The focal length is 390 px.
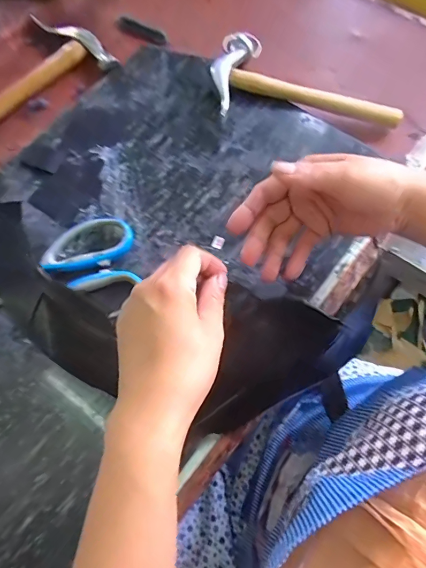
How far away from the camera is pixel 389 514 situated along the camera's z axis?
19.1 cm

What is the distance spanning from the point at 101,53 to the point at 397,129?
351mm

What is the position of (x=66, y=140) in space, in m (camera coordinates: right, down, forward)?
(-0.157, -0.153, 0.421)

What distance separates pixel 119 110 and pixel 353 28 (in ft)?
1.031

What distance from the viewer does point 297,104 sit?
0.449m

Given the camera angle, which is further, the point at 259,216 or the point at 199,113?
the point at 199,113

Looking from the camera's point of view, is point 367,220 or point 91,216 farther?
point 91,216

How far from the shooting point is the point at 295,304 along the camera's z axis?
417mm

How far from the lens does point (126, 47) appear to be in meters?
0.484

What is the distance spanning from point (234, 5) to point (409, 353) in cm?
92.3

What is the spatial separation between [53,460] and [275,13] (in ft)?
1.817

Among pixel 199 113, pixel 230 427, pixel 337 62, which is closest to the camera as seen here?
pixel 230 427

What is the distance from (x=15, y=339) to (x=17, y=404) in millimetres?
57

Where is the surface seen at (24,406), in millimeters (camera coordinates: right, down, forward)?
(-162, 106, 339)

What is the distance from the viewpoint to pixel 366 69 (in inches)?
19.37

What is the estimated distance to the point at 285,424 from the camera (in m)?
0.417

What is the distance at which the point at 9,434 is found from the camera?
13.01 inches

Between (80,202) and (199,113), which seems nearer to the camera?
(80,202)

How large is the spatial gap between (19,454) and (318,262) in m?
0.314

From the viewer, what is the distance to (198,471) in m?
0.342

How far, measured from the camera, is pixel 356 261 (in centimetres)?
41.4

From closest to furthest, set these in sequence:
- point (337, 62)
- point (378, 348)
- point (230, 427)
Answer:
1. point (230, 427)
2. point (337, 62)
3. point (378, 348)

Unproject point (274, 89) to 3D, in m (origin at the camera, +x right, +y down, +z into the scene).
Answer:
(0.069, -0.218, 0.442)
